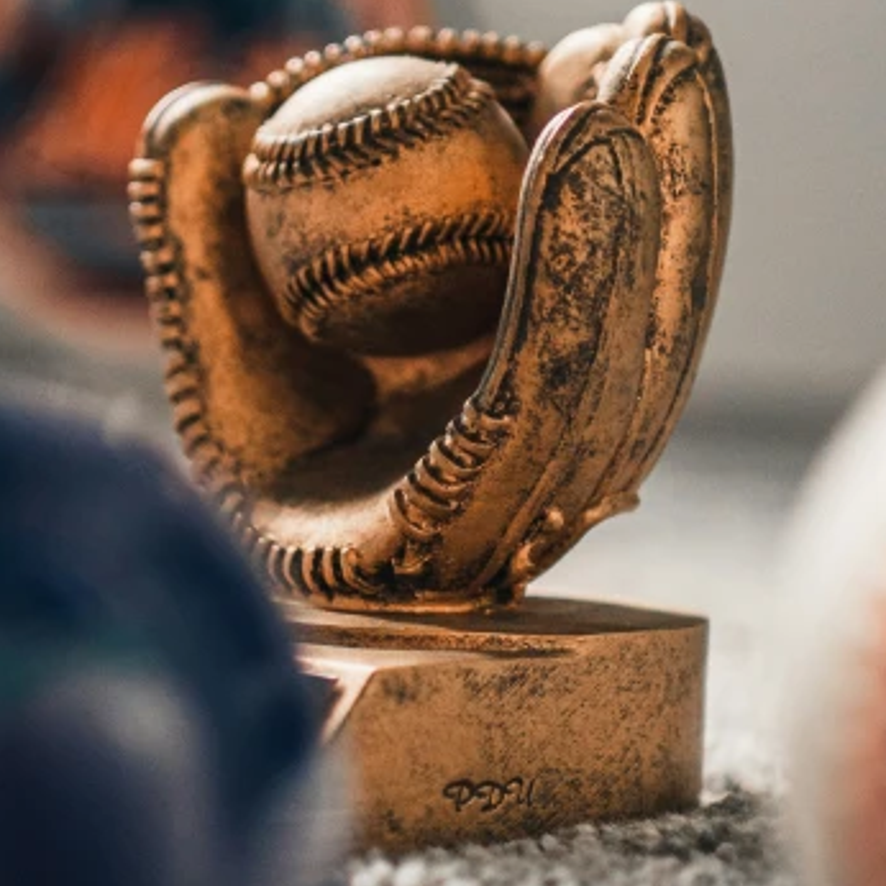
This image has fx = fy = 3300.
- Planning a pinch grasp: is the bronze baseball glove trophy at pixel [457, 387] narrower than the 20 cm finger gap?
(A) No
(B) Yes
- B
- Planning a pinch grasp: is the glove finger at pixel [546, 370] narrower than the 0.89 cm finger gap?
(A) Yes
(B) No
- B
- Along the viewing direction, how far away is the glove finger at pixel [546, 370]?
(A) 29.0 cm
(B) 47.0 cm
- B
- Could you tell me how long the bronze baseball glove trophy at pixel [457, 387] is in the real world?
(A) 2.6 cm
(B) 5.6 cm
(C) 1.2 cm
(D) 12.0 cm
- D
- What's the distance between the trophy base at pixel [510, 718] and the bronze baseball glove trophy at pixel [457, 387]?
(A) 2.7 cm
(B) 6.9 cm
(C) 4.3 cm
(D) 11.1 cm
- B
